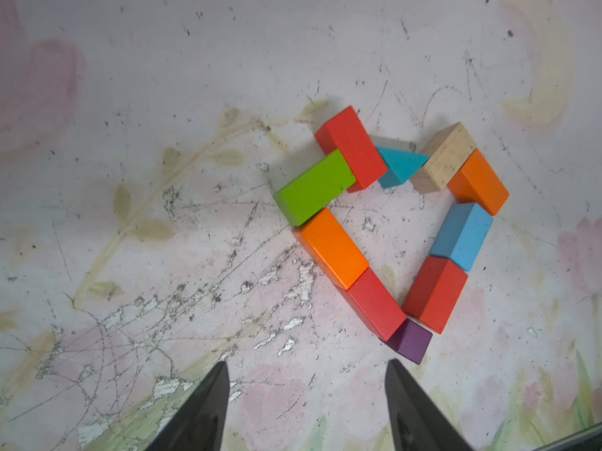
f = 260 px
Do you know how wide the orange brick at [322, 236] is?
3.3 cm
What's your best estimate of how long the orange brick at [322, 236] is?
6.0 cm
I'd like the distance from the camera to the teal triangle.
22.9 cm
